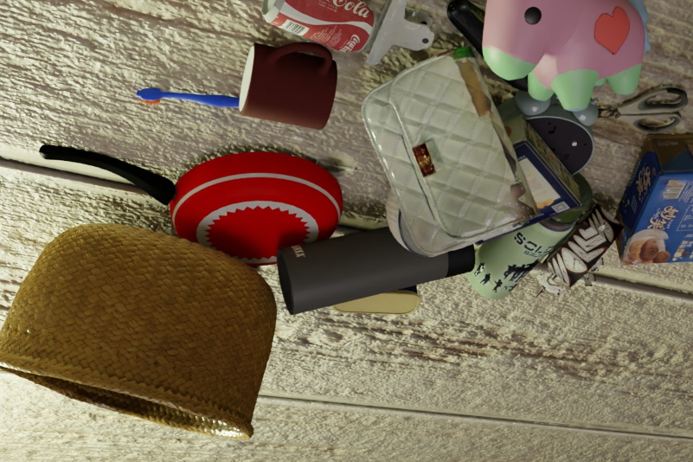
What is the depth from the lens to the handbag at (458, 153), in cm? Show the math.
Edge pixels: (406, 69), (472, 244)
Real span parallel to the image plane ≈ 19.3 cm
Span in the image = √((472 - 406)² + (244 - 69)²) = 187 px
Focal length ≈ 790 px
Depth = focal length · real span / span in the image = 790 · 19.3 / 187 = 81.5 cm
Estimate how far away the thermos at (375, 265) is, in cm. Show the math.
Edge pixels: (280, 288), (472, 245)
Real span parallel to the image plane ≈ 25.0 cm
Span in the image = √((472 - 280)² + (288 - 245)²) = 197 px
Depth = focal length · real span / span in the image = 790 · 25.0 / 197 = 100.3 cm
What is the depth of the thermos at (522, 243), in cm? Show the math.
Edge pixels: (474, 289), (586, 180)
Real span parallel to the image plane ≈ 20.9 cm
Span in the image = √((586 - 474)² + (289 - 180)²) = 156 px
Depth = focal length · real span / span in the image = 790 · 20.9 / 156 = 105.8 cm
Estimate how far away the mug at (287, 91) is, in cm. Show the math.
Edge pixels: (241, 86), (336, 86)
Real span parallel to the image plane ≈ 9.5 cm
Span in the image = 336 - 241 = 95 px
Depth = focal length · real span / span in the image = 790 · 9.5 / 95 = 79.0 cm
